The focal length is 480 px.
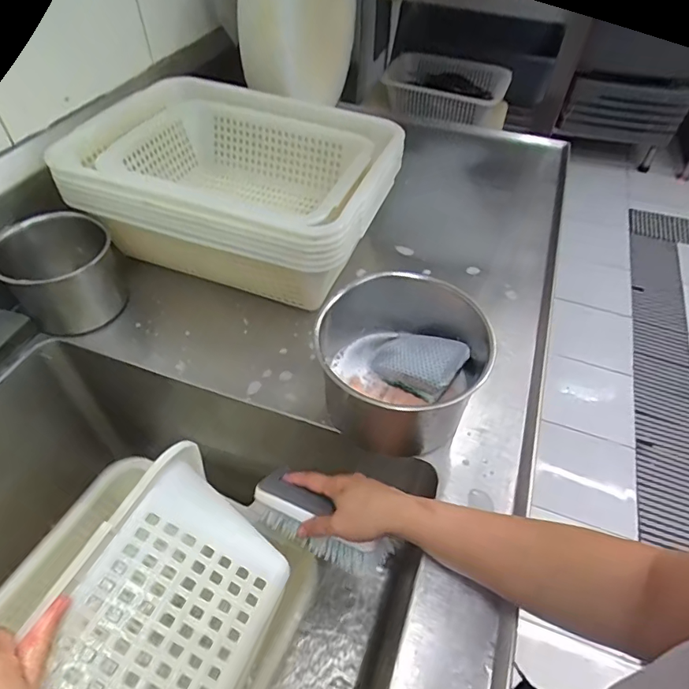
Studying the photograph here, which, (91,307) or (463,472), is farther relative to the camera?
(91,307)

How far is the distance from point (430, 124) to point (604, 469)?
127.5cm

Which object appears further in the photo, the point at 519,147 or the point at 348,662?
the point at 519,147

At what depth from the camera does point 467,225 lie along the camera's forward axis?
41.44 inches

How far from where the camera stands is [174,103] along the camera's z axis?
29.24 inches

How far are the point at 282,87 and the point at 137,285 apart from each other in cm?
47.1

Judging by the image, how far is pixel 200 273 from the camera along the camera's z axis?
694 millimetres

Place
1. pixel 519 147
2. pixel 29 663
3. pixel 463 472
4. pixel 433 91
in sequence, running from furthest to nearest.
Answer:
pixel 433 91 → pixel 519 147 → pixel 463 472 → pixel 29 663

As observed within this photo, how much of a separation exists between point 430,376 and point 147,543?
0.30 m

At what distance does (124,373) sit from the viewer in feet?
2.03

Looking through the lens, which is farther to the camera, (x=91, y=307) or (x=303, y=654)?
(x=303, y=654)

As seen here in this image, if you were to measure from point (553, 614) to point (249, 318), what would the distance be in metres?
0.47

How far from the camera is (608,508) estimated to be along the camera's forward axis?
1.60m

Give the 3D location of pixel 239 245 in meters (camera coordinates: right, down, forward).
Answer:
(-0.122, -0.115, 0.558)

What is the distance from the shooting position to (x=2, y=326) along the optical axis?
0.59 meters

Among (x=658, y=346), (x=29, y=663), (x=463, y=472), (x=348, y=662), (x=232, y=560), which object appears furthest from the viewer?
(x=658, y=346)

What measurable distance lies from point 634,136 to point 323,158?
215.5 centimetres

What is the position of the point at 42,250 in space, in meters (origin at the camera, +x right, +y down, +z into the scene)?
(-0.393, -0.123, 0.628)

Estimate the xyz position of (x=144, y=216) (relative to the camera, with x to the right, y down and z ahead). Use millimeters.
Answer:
(-238, -153, 573)

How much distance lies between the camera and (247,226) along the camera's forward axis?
53.4 centimetres

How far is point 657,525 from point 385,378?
4.965 feet

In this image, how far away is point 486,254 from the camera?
1109mm

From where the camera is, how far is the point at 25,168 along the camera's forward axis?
613 mm
